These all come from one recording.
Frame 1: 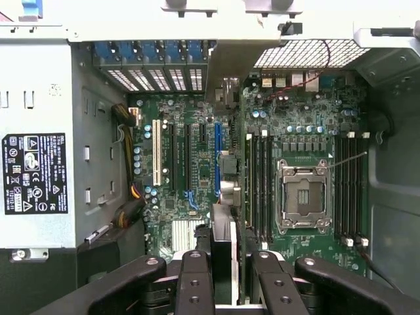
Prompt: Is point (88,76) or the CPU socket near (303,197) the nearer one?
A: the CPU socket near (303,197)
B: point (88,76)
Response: B: point (88,76)

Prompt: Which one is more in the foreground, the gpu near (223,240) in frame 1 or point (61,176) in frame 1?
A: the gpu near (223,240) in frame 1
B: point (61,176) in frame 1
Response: A: the gpu near (223,240) in frame 1

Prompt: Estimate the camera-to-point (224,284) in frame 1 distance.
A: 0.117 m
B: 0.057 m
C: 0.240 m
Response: A: 0.117 m

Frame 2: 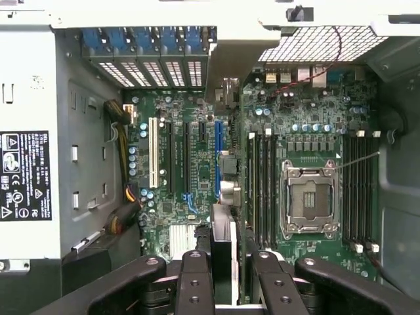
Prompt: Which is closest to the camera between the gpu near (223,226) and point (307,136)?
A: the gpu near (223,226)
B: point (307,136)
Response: A: the gpu near (223,226)

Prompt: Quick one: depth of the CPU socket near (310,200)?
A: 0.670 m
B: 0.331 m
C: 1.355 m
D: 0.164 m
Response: B: 0.331 m

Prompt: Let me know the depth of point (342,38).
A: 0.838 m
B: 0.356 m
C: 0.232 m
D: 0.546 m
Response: C: 0.232 m

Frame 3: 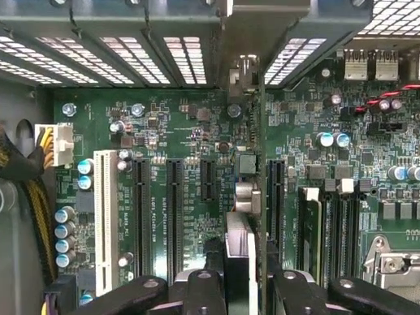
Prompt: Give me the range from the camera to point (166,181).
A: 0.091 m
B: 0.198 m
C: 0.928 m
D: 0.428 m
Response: B: 0.198 m

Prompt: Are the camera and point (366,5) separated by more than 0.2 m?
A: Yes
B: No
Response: B: No

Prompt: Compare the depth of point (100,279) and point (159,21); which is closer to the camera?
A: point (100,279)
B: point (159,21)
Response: B: point (159,21)

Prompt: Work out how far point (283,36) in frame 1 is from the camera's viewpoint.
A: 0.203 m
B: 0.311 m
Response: A: 0.203 m

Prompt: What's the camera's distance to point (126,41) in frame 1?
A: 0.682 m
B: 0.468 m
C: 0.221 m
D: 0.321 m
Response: C: 0.221 m

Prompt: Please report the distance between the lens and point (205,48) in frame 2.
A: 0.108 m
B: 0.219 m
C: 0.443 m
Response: B: 0.219 m

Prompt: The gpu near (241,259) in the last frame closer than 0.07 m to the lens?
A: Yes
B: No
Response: B: No

